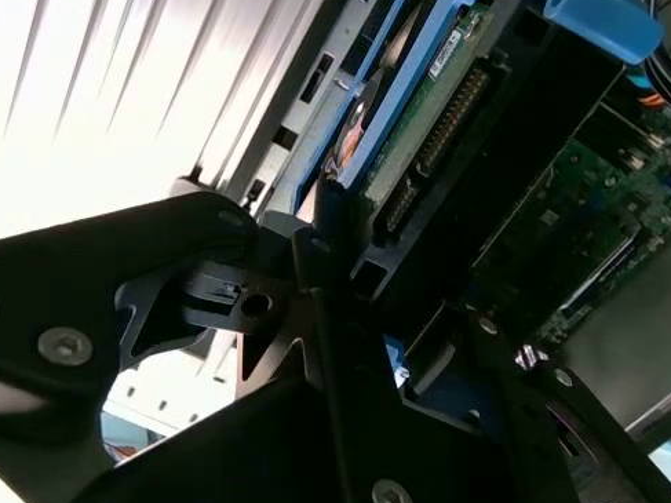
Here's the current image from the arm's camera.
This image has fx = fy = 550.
what is the distance from camera to the spot at <420, 131> minus the distance to the spot at <331, 441>
=> about 5.7cm
I want to know how far the spot at <4, 323> is from the camera.
=> about 6.9cm
Report the depth value at the spot at <628, 386>.
=> about 42.8cm
Verify: the spot at <557, 142> has smaller depth from the camera than the spot at <608, 131>.
=> yes
